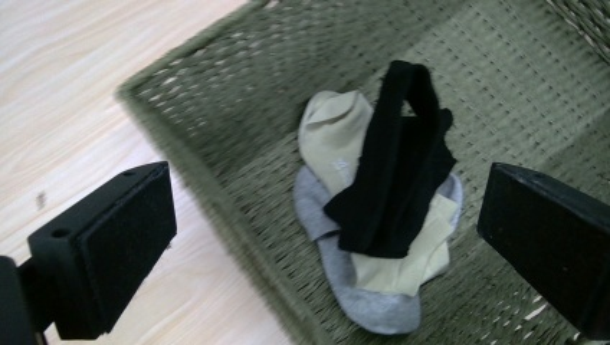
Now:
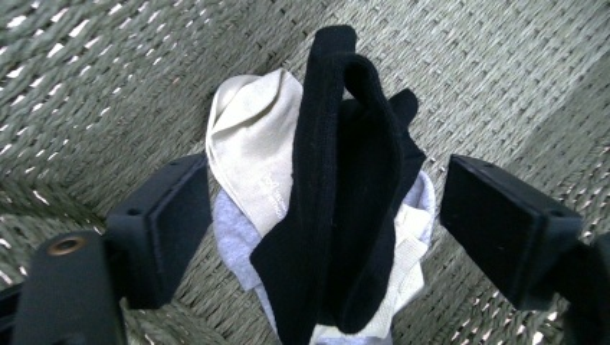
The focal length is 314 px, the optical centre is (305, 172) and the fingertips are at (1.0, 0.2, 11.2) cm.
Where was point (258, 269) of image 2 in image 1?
[329, 213]
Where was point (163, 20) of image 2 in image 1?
[292, 47]
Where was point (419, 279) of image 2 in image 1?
[445, 256]
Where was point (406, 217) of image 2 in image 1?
[439, 203]
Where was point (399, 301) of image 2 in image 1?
[428, 270]
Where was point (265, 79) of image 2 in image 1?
[344, 96]
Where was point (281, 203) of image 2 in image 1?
[348, 177]
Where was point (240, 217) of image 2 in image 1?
[317, 183]
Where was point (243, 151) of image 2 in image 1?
[324, 141]
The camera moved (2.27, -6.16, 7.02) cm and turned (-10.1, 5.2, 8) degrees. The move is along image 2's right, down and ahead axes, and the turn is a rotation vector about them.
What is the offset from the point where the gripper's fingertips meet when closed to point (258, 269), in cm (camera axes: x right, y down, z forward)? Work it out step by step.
Match in image 1: (329, 213)
Lens distortion: small
Without the rotation = (329, 213) rotated by (10.1, -5.2, -8) degrees = (302, 156)
Parallax in y = 156 - 269 = -113 px
Pixels from centre = 156 - 172 = -16 px
Depth = (focal length * move down - pixels from centre * move ahead) / parallax = (314 * (-6.16) - (-16) * 7.02) / (-113) = (-1934.24 - (-112.32)) / (-113) = -1821.92 / (-113) = 16.1 cm
Right of the camera = (x - centre x) * depth / focal length = (258 - 305) * 16.1 / 314 = -2.4 cm
Down from the camera = (y - centre y) * depth / focal length = (269 - 172) * 16.1 / 314 = 5.0 cm
Offset = (right, down, depth) - fingertips = (-2.4, 5.0, 16.1) - (1.0, 0.2, 11.2) = (-3.4, 4.8, 4.9) cm
Is that point where the fingertips would close? no
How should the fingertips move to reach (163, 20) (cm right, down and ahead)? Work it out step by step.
Match in image 1: (292, 47)
Lens distortion: small
Without the rotation = (292, 47) rotated by (10.1, -5.2, -8) degrees = (237, -19)
Parallax in x = 237 - 163 = 74 px
Pixels from centre = 237 - 305 = -68 px
Depth = (focal length * move right - pixels from centre * move ahead) / parallax = (314 * 2.27 - (-68) * 7.02) / 74 = (712.78 - (-477.36)) / 74 = 1190.14 / 74 = 16.1 cm
Right of the camera: about -7.4 cm
Down from the camera: about -7.9 cm
Offset = (right, down, depth) - fingertips = (-7.4, -7.9, 16.1) - (1.0, 0.2, 11.2) = (-8.4, -8.1, 4.9) cm
Is that point where the fingertips would close? no
